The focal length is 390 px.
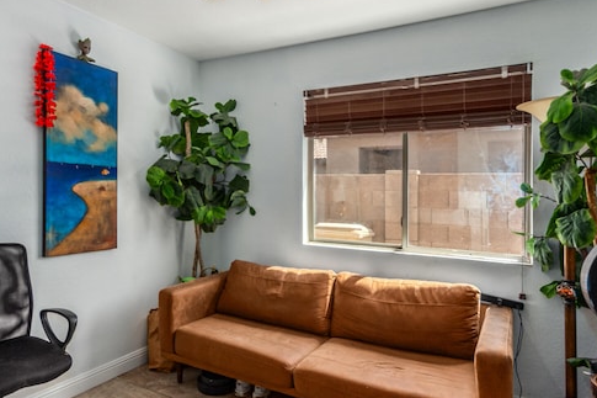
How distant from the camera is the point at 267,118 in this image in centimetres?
340

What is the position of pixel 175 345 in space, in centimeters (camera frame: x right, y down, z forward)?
(-87, 103, 269)

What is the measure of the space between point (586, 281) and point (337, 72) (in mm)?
2273

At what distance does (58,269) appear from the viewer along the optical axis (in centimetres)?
248

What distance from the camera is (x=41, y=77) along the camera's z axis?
232 centimetres

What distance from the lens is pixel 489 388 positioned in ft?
6.03

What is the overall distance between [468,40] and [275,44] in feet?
4.88

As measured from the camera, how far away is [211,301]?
3045 millimetres

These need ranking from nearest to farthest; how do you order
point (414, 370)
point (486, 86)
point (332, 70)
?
point (414, 370), point (486, 86), point (332, 70)

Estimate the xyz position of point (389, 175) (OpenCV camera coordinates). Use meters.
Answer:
(0.70, -0.18, 3.04)

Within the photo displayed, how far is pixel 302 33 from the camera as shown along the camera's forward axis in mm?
3015

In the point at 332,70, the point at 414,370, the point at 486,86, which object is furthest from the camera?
the point at 332,70

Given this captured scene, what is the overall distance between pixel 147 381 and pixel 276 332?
1053mm

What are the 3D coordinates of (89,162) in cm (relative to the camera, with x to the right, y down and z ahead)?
(-148, -26, 262)

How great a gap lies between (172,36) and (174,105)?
550 mm

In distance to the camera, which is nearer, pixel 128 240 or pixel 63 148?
pixel 63 148

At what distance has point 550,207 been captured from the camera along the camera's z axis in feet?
8.23

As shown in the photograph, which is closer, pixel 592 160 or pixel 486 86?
pixel 592 160

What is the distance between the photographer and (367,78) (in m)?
2.99

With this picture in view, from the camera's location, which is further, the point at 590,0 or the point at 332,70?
the point at 332,70

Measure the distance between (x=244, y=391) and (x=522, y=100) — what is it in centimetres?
264

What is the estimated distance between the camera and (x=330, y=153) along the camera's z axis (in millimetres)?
3262

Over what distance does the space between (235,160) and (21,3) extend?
180 centimetres
